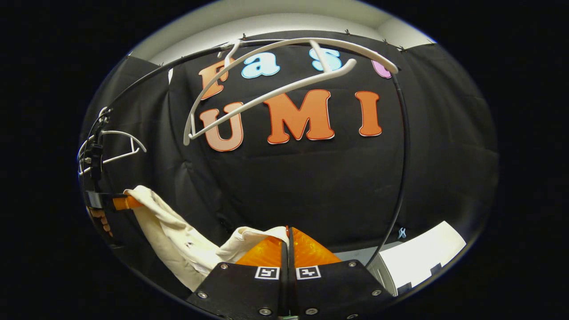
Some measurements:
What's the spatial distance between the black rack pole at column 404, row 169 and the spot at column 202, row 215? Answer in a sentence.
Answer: The distance of the black rack pole at column 404, row 169 from the spot at column 202, row 215 is about 121.7 centimeters.
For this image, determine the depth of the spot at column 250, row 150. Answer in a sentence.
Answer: The range from the camera to the spot at column 250, row 150 is 85.9 centimeters.
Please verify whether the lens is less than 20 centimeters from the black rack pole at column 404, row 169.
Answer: no
